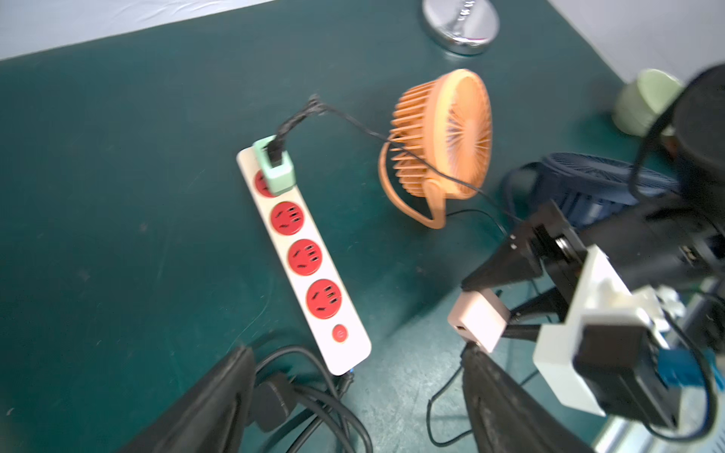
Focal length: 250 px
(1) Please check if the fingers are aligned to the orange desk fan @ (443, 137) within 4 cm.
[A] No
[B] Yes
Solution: [A]
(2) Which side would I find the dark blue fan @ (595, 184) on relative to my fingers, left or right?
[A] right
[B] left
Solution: [A]
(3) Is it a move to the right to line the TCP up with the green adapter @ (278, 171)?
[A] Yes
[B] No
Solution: [B]
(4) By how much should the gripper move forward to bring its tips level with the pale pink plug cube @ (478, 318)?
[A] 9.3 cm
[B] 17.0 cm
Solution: [A]
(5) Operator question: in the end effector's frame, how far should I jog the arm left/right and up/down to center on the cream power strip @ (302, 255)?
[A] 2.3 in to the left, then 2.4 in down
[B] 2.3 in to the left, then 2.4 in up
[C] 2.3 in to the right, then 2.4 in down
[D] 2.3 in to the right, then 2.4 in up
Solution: [A]
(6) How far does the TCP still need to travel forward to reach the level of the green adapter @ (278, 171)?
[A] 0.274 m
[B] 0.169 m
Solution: [B]
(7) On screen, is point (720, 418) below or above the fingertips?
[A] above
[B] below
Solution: [B]
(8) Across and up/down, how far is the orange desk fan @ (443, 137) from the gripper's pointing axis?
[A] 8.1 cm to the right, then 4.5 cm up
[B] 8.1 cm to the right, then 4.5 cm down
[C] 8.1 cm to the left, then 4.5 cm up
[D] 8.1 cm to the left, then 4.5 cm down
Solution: [A]
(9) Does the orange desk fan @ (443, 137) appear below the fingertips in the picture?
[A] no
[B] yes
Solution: [A]
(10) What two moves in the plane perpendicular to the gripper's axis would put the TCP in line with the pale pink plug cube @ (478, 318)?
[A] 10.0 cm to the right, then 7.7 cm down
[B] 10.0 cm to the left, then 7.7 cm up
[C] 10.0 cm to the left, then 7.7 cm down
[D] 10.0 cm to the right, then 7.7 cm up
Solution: [A]
